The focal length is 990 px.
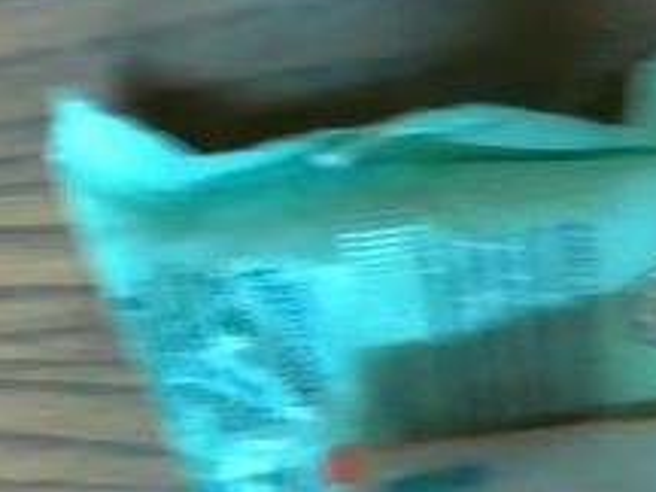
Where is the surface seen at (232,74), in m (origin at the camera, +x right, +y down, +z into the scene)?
(-0.013, -0.022, 0.132)

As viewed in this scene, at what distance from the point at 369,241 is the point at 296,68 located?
3.3 centimetres

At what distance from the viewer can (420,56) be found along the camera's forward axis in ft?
0.422

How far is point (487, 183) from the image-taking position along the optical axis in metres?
0.106

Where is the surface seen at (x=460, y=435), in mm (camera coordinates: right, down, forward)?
(16, 23, 117)

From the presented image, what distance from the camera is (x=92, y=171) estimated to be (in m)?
0.118

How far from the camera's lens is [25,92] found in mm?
136

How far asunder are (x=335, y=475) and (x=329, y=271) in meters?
0.025

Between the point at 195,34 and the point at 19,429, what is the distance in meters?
0.069

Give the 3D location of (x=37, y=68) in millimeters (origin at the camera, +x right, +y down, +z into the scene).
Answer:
(-39, -23, 135)

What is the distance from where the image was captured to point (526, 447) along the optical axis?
0.359 feet

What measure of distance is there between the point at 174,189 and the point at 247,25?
2.7 centimetres

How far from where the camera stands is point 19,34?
13.3 centimetres

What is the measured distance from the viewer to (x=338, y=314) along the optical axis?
11.3 centimetres

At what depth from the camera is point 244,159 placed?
0.367 ft

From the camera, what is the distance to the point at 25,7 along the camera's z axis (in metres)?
0.132
